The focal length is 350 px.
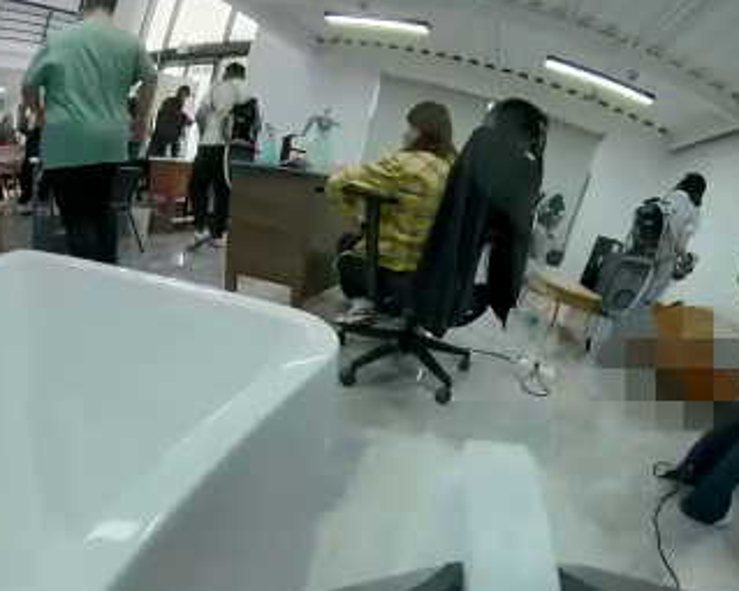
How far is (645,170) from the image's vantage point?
3805 millimetres

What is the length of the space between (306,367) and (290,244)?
1521mm

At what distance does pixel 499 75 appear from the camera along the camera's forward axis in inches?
172.91

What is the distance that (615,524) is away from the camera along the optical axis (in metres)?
0.691

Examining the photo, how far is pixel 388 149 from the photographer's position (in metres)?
5.003

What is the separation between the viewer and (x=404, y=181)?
1.294 meters

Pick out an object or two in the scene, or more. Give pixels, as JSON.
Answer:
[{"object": "office chair", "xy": [406, 325]}]

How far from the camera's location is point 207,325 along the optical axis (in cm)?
41.9

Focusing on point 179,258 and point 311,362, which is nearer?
point 311,362

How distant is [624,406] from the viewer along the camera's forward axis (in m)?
1.446

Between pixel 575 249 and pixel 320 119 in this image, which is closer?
pixel 320 119

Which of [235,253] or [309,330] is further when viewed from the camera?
[235,253]

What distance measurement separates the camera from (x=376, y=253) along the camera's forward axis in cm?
131.2

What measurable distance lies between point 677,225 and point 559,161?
2925mm

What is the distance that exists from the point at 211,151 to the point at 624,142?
4.681 m

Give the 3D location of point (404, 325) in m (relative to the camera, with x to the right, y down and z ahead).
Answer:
(0.148, 0.128, 1.551)

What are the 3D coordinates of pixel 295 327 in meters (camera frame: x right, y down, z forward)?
(-0.079, 0.033, 0.386)

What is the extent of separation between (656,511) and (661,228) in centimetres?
181.3
